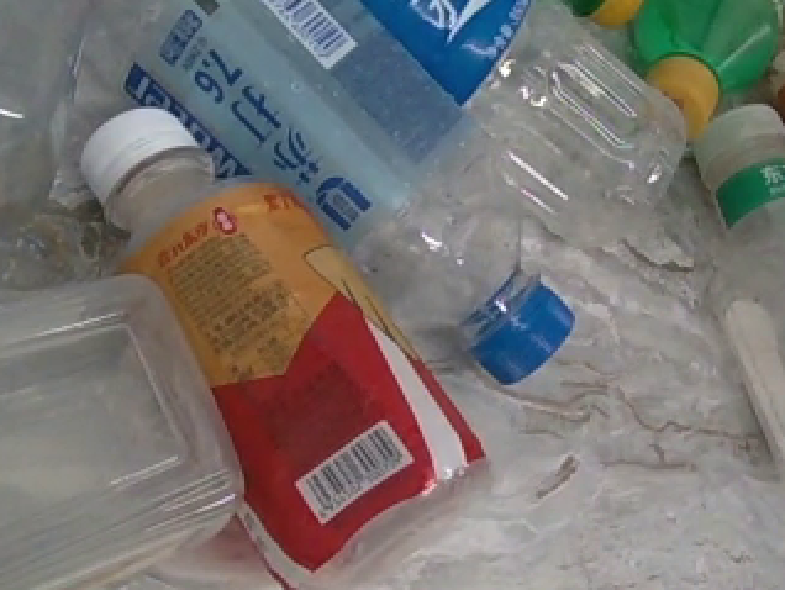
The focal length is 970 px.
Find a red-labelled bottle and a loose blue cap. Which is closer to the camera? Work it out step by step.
Red-labelled bottle: pixel (294, 378), depth ≈ 21.9 cm
Loose blue cap: pixel (519, 327), depth ≈ 29.3 cm
Comparison: 21.9 < 29.3
Answer: red-labelled bottle
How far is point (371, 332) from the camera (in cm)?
23.0
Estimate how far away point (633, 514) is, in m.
0.349
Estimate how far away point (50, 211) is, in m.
0.259
